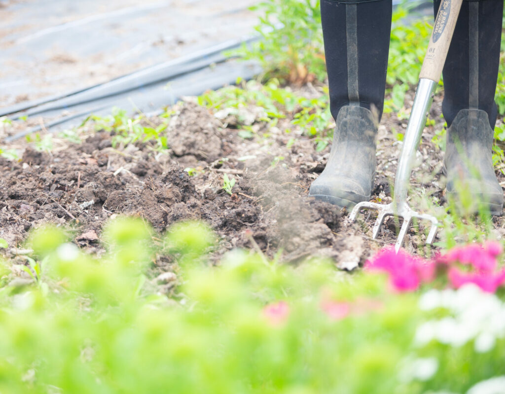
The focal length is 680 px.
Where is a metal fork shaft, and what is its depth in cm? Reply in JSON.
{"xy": [413, 141], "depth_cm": 128.1}
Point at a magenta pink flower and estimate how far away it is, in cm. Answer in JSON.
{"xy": [402, 268], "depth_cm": 94.5}
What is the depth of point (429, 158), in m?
1.579
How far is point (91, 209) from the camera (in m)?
1.367
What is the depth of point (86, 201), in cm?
137.3
